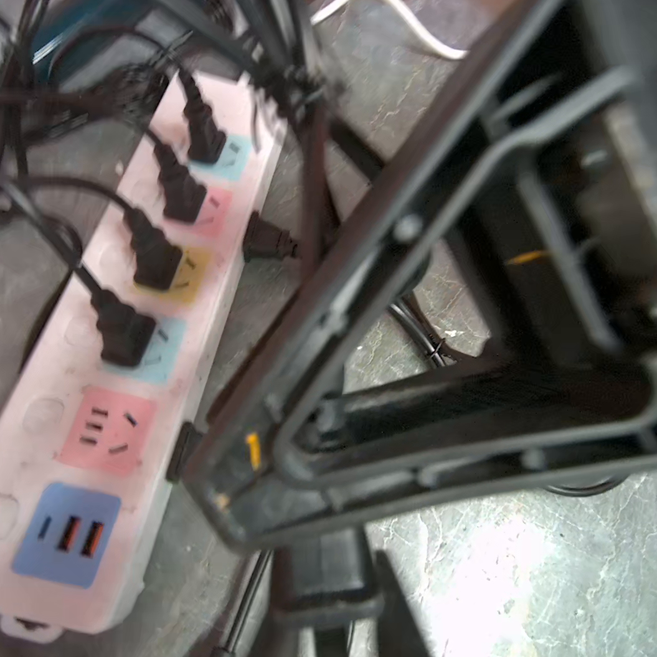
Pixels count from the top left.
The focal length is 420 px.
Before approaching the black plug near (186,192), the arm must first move 8 cm left and 5 cm up.
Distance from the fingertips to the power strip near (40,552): 15 cm.
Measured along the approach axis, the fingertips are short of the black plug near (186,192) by 18 cm.
